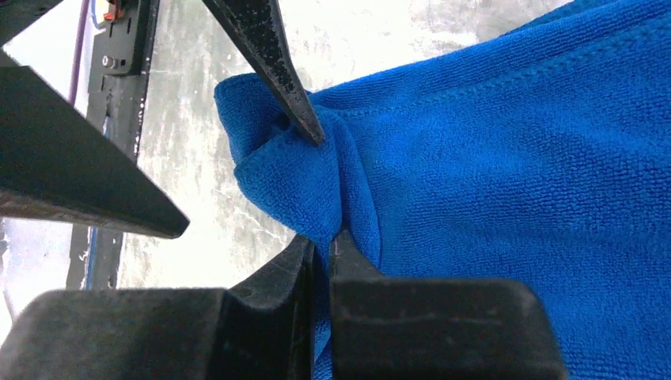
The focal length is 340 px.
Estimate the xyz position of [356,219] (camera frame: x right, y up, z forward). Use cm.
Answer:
(0.6, -1.3, 14.2)

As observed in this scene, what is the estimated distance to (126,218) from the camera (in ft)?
0.345

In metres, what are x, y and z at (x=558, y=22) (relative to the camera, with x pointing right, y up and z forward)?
(0.075, 0.057, 0.118)

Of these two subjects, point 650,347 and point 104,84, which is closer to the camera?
point 650,347

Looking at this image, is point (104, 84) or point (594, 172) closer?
point (594, 172)

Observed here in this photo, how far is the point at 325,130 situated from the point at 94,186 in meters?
0.080

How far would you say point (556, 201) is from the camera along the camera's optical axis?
0.110m

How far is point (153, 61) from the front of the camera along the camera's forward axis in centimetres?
31.5

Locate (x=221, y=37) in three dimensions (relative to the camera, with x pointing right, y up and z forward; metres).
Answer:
(-0.091, 0.114, 0.258)

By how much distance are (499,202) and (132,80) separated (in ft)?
1.155

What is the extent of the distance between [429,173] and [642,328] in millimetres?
81

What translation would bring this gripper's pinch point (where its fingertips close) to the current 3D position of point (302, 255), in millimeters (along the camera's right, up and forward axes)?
(-6, -1, -49)

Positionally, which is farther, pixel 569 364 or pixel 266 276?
pixel 569 364

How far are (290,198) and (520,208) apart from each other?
0.258ft

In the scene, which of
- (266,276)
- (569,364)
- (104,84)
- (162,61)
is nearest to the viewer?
(266,276)

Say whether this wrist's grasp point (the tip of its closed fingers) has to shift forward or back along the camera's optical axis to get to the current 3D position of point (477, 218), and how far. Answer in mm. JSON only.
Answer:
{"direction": "back", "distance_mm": 22}

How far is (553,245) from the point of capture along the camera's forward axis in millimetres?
114

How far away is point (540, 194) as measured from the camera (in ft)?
0.371

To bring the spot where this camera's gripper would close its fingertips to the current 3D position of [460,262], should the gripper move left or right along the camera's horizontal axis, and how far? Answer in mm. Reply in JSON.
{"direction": "right", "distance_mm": 52}

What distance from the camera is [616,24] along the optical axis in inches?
4.19

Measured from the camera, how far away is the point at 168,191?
0.287m

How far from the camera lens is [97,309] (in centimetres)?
3.3

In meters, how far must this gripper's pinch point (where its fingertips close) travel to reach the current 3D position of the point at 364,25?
0.114

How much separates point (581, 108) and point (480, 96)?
0.034 m

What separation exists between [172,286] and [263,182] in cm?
21.0

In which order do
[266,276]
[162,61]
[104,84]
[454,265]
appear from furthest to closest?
[104,84] → [162,61] → [454,265] → [266,276]

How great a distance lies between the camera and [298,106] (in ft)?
0.344
